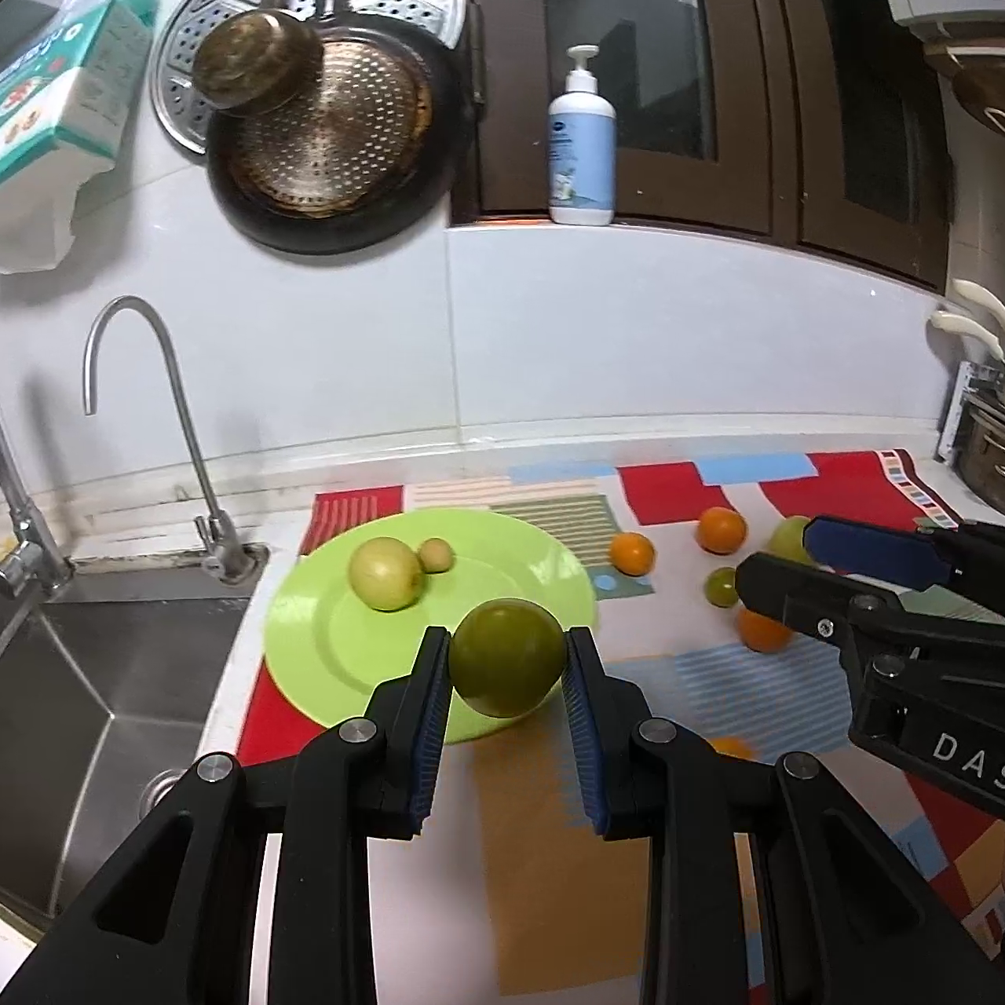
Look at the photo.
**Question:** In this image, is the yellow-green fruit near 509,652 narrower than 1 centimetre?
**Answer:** no

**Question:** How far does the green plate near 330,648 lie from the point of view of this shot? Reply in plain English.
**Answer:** The distance between the lens and the green plate near 330,648 is 29.1 centimetres.

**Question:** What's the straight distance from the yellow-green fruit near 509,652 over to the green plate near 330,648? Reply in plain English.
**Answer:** The Euclidean distance from the yellow-green fruit near 509,652 to the green plate near 330,648 measures 22.5 centimetres.

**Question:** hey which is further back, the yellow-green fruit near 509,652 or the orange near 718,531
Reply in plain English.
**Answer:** Between the yellow-green fruit near 509,652 and the orange near 718,531, the greater distance from the camera belongs to the orange.

